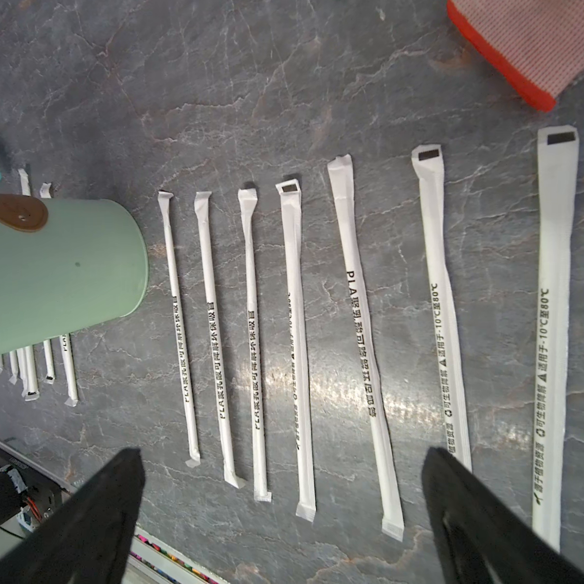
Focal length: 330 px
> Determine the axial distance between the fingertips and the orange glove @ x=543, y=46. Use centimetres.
11.3
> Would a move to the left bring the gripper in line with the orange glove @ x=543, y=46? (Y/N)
N
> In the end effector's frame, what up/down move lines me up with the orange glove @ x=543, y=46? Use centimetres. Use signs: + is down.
-11.1
